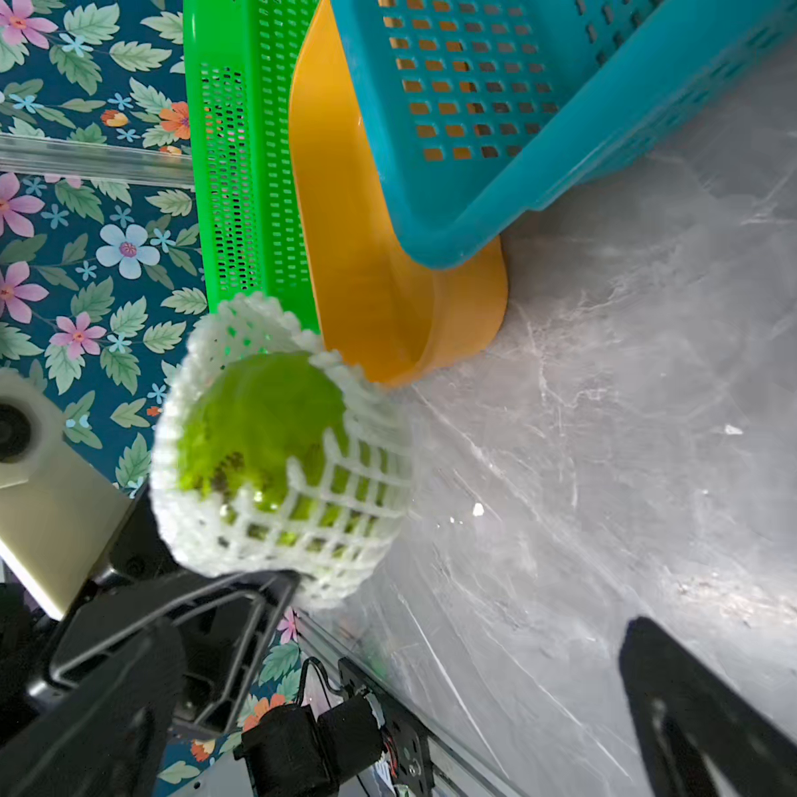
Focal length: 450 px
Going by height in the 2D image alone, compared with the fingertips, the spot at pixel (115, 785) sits lower.
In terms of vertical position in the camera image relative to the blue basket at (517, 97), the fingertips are further down.
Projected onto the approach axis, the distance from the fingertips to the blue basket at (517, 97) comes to 7.0 inches.
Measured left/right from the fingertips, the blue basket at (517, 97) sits 2.3 inches to the right.
